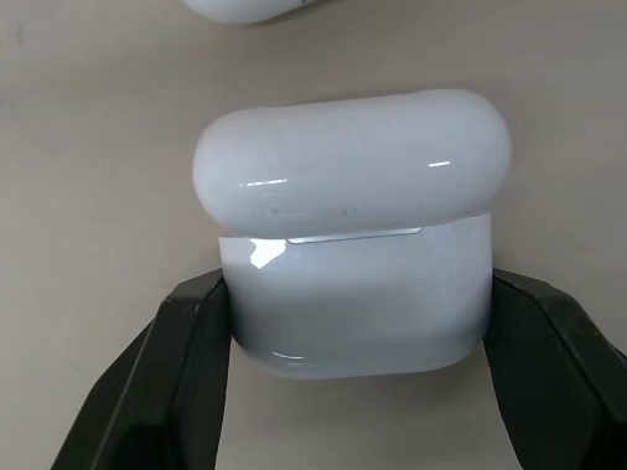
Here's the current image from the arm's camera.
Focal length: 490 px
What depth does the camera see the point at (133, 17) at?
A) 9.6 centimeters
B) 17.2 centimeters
A
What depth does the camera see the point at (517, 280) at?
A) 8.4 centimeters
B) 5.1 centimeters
A
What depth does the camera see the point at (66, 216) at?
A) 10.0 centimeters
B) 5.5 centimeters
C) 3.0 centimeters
A
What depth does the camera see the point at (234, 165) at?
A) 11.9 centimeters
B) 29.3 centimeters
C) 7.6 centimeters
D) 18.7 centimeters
C
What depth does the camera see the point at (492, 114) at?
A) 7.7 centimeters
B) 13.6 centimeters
A
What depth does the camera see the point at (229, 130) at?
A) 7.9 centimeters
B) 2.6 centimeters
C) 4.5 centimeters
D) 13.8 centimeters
A
